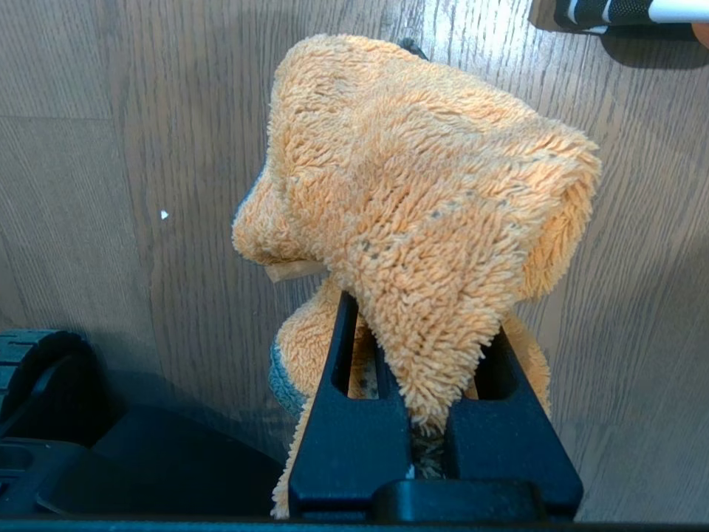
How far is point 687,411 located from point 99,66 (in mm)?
643

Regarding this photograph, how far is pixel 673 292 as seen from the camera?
0.44m

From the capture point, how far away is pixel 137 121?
1.314ft

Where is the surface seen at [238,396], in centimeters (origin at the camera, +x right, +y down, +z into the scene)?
(-12.2, 13.7, 50.9)

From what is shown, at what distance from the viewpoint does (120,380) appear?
1.679 feet

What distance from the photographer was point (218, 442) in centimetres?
50.8

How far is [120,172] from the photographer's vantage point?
420mm

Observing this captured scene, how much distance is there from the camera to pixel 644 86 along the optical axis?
0.37 m

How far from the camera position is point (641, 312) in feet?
1.46

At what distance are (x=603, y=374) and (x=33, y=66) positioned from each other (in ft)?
1.90

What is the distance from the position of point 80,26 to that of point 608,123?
0.42 meters

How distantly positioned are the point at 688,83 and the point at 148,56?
421mm

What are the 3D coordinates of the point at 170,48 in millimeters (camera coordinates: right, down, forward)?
(-143, -168, 376)

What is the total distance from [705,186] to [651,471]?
326mm

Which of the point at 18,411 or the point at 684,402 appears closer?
the point at 18,411

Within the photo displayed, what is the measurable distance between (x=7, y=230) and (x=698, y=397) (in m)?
0.70

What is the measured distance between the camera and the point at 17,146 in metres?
0.42

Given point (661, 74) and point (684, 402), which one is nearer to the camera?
point (661, 74)

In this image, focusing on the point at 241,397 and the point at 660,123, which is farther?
the point at 241,397

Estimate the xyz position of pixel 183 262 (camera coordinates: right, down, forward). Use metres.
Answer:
(-0.159, -0.003, 0.450)

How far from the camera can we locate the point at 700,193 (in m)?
0.40
